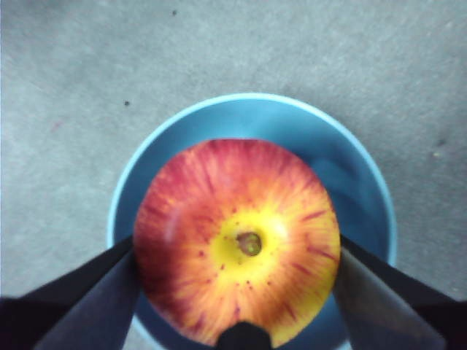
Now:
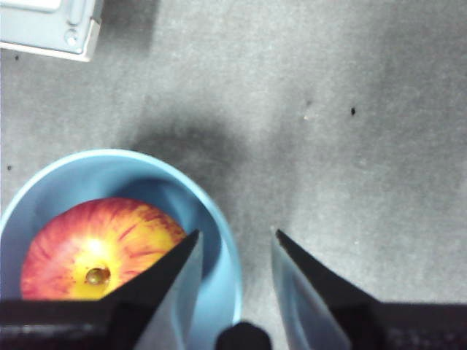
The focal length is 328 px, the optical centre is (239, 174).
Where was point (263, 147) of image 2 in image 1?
[385, 167]
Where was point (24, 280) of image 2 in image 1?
[164, 197]
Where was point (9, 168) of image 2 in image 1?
[126, 103]
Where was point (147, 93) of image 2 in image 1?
[287, 83]
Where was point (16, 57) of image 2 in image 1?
[173, 12]
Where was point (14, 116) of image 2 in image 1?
[151, 60]
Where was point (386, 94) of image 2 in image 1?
out of view
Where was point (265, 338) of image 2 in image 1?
on the gripper
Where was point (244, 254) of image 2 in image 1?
hidden
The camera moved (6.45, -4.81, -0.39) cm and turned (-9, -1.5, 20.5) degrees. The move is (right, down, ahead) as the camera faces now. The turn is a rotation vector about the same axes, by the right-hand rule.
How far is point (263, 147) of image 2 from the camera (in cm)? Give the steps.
Same point in image 1: (385, 167)
Lens distortion: small
With the camera's turn undone = (385, 167) rotated by (9, 1.5, -20.5) degrees = (378, 61)
Shift in x = 378 - 263 = 115 px
Pixels from centre = 378 - 239 = 139 px
Depth = (focal length * move right - pixels from centre * move ahead) / shift = (328 * 6.45 - 139 * (-0.39)) / 115 = (2115.6 - (-54.21)) / 115 = 2169.81 / 115 = 18.9 cm
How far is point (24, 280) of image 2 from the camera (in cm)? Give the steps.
Same point in image 1: (164, 197)
Lens distortion: small
With the camera's turn undone = (164, 197) rotated by (9, 1.5, -20.5) degrees = (177, 170)
Shift in x = 177 - 24 = 153 px
Pixels from centre = 177 - 239 = -62 px
Depth = (focal length * move right - pixels from centre * move ahead) / shift = (328 * 6.45 - (-62) * (-0.39)) / 153 = (2115.6 - 24.18) / 153 = 2091.42 / 153 = 13.7 cm
